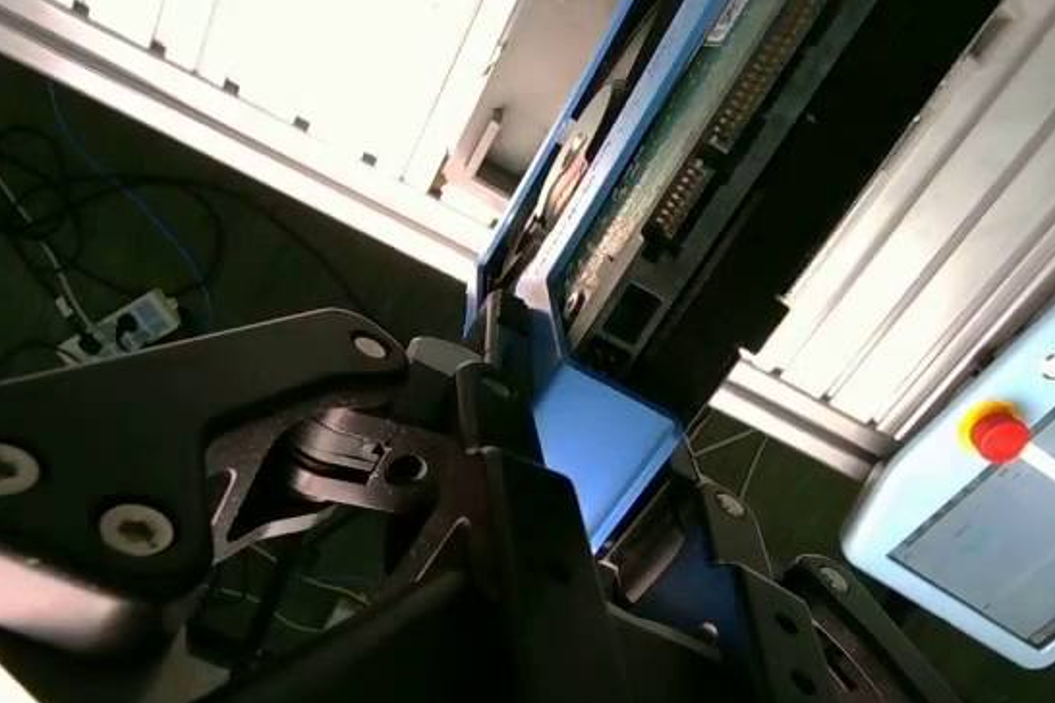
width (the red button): 0.029 m.
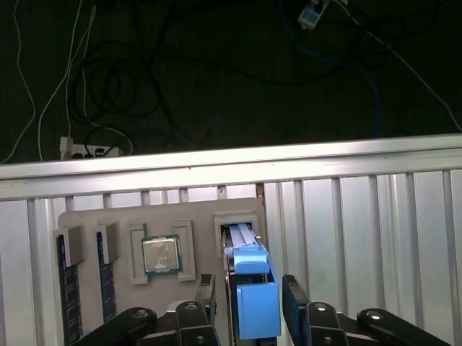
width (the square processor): 0.034 m.
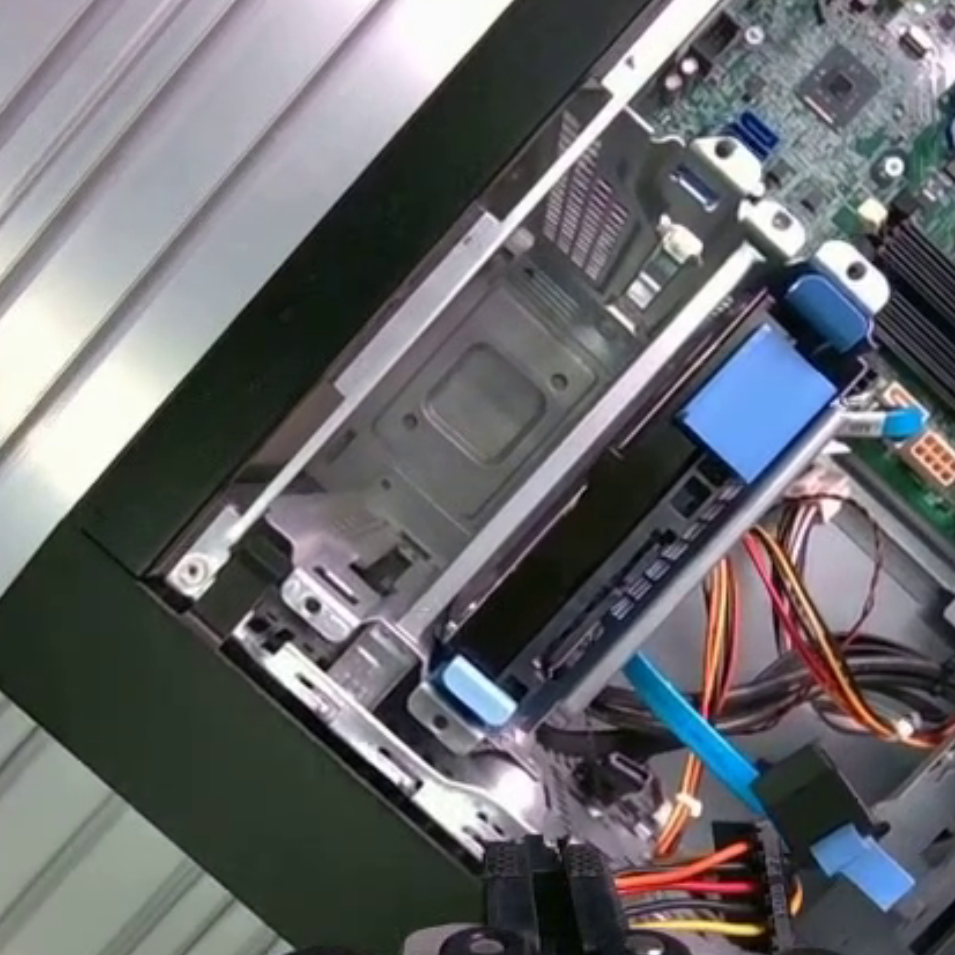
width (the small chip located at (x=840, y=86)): 0.023 m.
